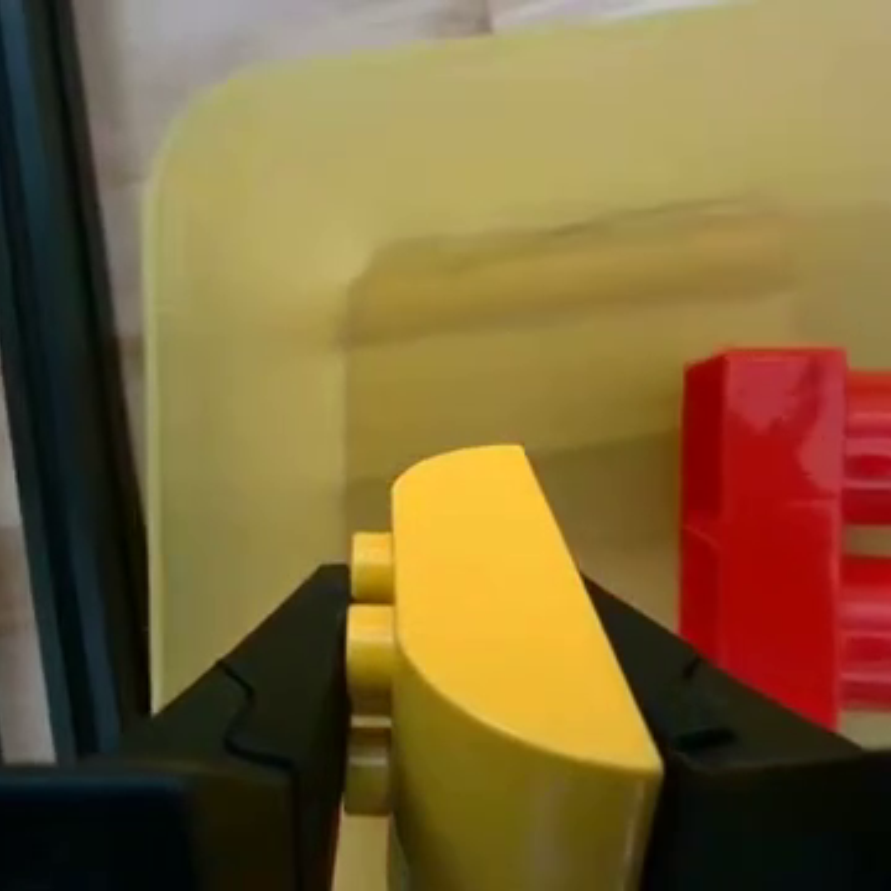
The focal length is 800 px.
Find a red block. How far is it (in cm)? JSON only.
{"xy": [820, 525], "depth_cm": 12.5}
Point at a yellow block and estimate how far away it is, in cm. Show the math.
Location: (508, 649)
Edges: (350, 668), (622, 668)
Size in pixels = 622 - 350 = 272 px
Physical size ≈ 2.5 cm
Distance from the camera = focal length · physical size / size in pixels = 800 · 2.5 / 272 = 7.4 cm
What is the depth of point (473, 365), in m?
0.173
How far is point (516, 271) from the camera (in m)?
0.169
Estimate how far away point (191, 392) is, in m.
0.195
